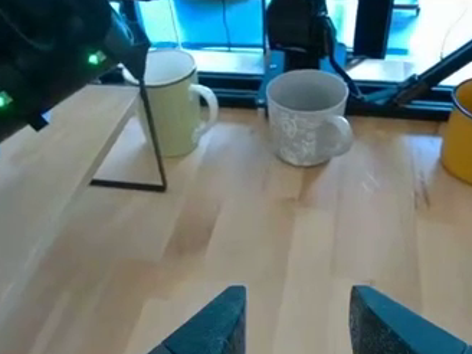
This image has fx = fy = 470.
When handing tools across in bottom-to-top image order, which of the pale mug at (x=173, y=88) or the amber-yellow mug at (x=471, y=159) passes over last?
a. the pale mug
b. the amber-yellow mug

a.

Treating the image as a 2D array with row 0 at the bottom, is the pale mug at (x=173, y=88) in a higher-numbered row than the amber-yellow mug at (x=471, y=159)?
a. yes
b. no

a.

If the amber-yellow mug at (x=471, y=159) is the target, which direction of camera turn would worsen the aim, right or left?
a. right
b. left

b.

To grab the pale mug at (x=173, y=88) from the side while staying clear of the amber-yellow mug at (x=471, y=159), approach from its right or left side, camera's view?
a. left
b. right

a.

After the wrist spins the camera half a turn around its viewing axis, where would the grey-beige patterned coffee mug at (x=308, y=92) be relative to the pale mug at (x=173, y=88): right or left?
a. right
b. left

b.

